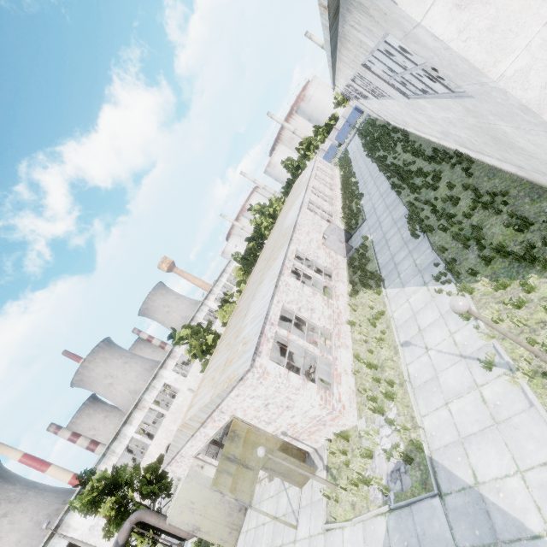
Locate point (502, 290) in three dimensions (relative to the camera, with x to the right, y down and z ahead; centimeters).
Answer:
(688, 50, 823)

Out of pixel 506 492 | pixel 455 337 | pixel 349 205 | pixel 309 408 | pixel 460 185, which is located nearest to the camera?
pixel 506 492

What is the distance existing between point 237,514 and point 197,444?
457 centimetres

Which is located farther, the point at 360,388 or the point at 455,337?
the point at 360,388

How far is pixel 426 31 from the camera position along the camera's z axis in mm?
3873

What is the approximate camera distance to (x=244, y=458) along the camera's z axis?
11.4 m

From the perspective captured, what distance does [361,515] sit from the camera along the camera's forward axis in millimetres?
8398

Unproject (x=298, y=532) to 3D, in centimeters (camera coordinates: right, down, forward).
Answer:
(98, 1009, 1067)

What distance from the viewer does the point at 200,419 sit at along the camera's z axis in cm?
1246

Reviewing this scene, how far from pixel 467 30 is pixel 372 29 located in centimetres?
224

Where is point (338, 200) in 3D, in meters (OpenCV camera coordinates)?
(8.26, -9.23, 34.53)

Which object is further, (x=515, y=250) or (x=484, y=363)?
(x=515, y=250)

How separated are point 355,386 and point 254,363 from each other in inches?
197

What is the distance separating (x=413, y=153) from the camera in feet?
66.1

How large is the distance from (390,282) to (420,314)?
3503mm

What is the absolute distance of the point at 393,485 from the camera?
8.08 m

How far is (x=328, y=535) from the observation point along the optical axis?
9.29 m

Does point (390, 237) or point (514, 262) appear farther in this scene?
point (390, 237)

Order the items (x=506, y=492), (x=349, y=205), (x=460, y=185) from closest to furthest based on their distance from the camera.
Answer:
(x=506, y=492) → (x=460, y=185) → (x=349, y=205)

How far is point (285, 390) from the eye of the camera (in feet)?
34.7

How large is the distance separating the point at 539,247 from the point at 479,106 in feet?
16.4

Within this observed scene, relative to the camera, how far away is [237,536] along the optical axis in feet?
47.1

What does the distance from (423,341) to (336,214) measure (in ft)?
70.4
